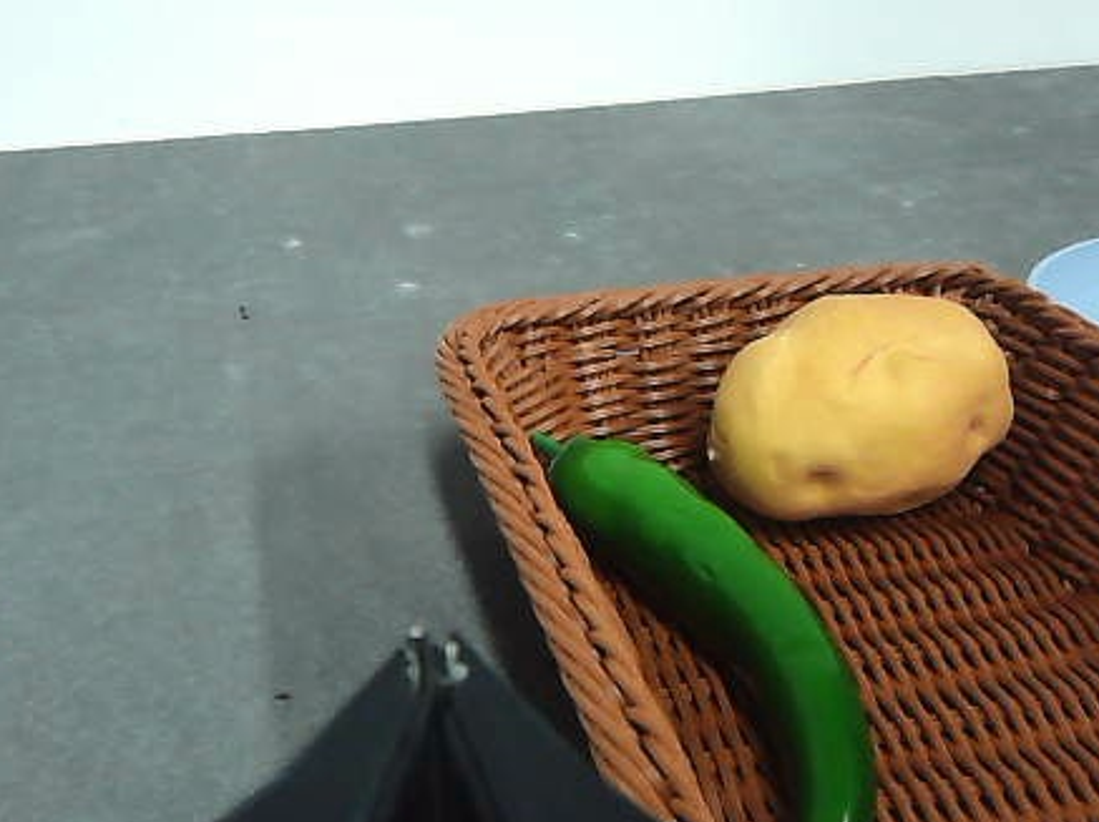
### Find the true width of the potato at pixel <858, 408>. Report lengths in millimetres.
roughly 82 mm

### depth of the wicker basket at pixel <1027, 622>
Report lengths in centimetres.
roughly 30.4 cm

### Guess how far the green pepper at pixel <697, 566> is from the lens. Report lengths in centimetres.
roughly 28.3 cm

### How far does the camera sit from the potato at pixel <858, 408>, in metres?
roughly 0.307 m

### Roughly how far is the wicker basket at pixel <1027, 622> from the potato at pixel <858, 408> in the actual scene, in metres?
roughly 0.071 m

